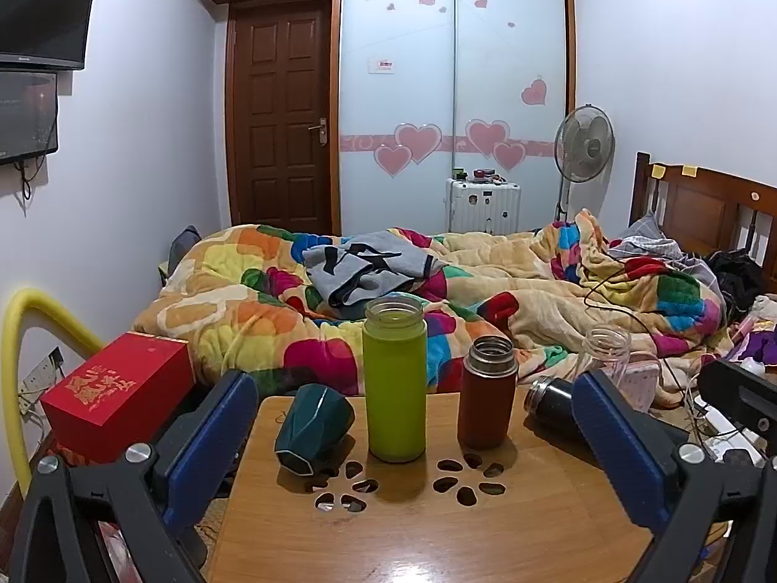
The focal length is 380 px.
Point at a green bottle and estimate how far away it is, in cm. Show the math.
Location: (392, 327)
Edges: (365, 377), (426, 377)
Span in pixels = 426 - 365 = 61 px
Physical span ≈ 5.9 cm
Distance = focal length * physical span / span in pixels = 380 * 5.9 / 61 = 36.8 cm
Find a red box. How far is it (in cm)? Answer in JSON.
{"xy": [118, 399], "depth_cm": 39.3}
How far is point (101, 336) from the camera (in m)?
1.177
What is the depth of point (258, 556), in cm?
24.5
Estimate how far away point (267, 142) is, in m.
2.648
